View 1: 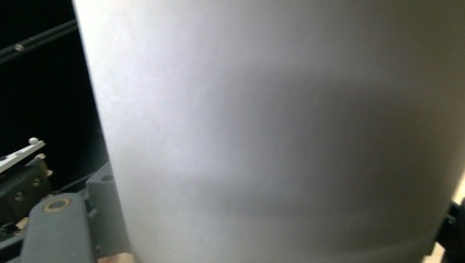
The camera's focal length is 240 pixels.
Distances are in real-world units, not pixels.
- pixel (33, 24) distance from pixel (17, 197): 113 centimeters.
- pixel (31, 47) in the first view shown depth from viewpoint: 97 centimeters.
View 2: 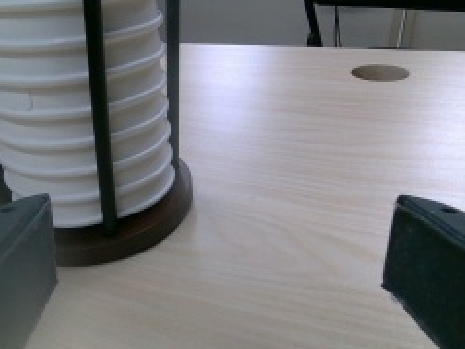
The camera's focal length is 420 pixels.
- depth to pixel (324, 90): 38 centimeters.
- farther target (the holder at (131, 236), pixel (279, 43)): Pixel (279, 43).
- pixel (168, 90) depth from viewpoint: 22 centimeters.
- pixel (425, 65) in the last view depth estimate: 42 centimeters.
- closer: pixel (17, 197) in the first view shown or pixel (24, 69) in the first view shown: Pixel (17, 197) in the first view shown.
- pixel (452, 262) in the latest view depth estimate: 8 centimeters.
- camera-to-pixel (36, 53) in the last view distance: 15 centimeters.
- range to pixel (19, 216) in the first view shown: 21 centimeters.
